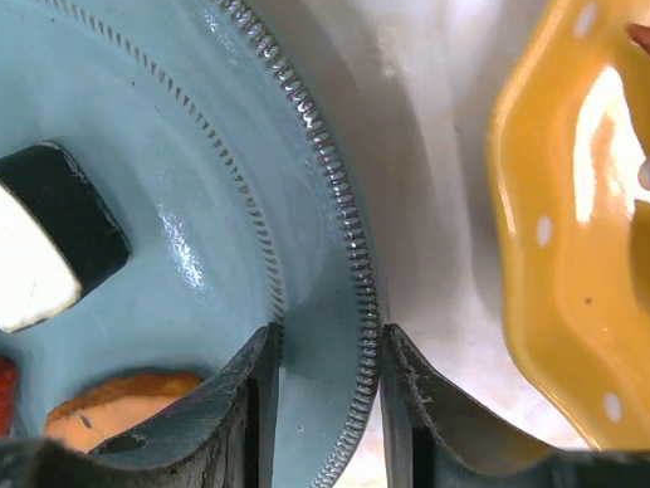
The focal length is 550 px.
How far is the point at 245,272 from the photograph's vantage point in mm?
147

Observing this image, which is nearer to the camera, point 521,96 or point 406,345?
point 521,96

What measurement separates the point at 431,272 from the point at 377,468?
0.073m

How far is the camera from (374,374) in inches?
5.39

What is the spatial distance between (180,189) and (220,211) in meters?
0.012

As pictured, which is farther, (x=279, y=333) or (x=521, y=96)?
(x=279, y=333)

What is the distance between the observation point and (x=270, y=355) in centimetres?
12.1

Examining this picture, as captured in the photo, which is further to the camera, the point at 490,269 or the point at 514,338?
the point at 490,269

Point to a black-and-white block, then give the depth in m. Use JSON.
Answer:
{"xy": [22, 247], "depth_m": 0.135}

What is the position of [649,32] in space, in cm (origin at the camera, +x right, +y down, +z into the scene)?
(5.2, -3.4, 8.5)

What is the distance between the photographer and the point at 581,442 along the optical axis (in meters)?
0.151

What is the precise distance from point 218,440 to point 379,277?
0.069 metres

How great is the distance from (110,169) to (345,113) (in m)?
0.064

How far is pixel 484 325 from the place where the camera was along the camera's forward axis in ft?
0.477

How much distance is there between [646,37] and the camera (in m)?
0.085

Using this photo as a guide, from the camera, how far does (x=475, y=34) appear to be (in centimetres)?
12.0

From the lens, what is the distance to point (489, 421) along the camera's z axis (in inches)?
3.21

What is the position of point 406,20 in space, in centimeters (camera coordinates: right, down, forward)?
(1.8, -5.0, 12.2)

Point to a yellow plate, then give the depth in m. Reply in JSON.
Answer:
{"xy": [567, 206], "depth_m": 0.118}
